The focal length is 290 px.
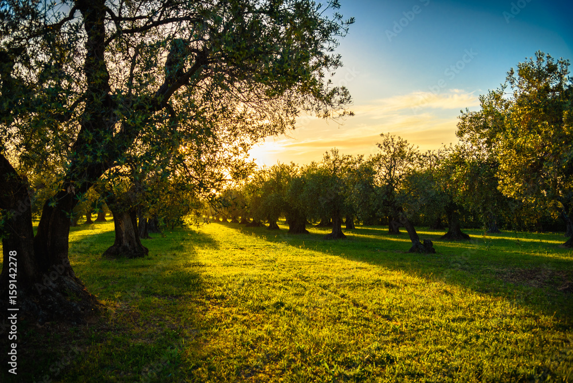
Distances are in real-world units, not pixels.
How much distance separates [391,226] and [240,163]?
4940cm

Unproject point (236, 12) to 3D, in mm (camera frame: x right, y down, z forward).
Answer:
(-1260, -4539, 7262)

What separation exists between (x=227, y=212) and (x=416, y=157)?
23330 millimetres

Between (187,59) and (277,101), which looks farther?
(277,101)

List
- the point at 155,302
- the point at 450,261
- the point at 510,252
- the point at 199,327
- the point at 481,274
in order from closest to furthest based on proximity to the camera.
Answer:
1. the point at 199,327
2. the point at 155,302
3. the point at 481,274
4. the point at 450,261
5. the point at 510,252

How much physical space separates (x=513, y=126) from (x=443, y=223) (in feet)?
186

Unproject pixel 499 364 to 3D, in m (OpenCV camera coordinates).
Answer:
(5.08, 4.12, 6.82)

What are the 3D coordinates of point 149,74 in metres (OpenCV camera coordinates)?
(-3.32, -2.83, 6.93)

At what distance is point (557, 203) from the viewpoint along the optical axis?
13.7 m

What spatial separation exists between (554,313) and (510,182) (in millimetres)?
5763

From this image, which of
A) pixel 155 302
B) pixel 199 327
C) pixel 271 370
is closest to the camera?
pixel 271 370

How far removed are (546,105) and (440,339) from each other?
11.4 m

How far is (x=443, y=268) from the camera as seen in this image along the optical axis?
730 inches

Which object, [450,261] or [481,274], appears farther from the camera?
[450,261]

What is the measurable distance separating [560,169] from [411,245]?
2316 centimetres

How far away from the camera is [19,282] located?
320 inches

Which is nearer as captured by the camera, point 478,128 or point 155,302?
point 155,302

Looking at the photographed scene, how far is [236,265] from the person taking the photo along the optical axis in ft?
62.7

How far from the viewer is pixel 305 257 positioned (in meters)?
22.5

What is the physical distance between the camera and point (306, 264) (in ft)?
63.9

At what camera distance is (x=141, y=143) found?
6.81 meters

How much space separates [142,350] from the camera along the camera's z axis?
7.28m

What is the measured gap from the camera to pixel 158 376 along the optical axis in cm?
621
